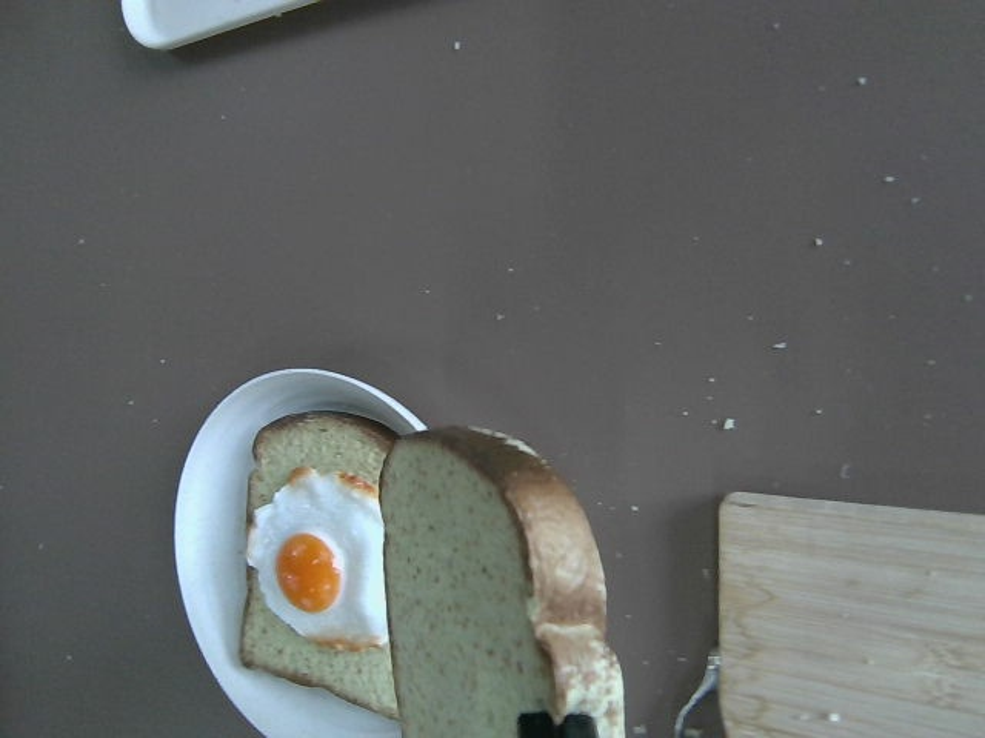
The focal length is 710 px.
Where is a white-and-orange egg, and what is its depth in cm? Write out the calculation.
Position in the image: (316, 538)
Endpoints: (311, 467), (319, 641)
Size in the image = √((319 - 311)² + (641 - 467)²) = 174 px
Real size ≈ 8.6 cm
Distance = focal length · real size / size in the image = 710 · 8.6 / 174 = 35.1 cm
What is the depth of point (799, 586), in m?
0.257
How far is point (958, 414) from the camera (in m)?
0.248
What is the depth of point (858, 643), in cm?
24.8
